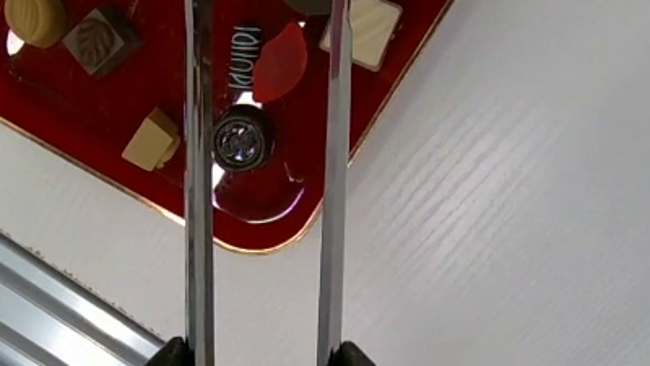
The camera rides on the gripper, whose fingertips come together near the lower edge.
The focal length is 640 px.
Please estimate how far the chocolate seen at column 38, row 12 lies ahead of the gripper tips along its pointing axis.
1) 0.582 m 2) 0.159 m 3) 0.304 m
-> 2
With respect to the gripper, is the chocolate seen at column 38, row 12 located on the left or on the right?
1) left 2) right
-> 1
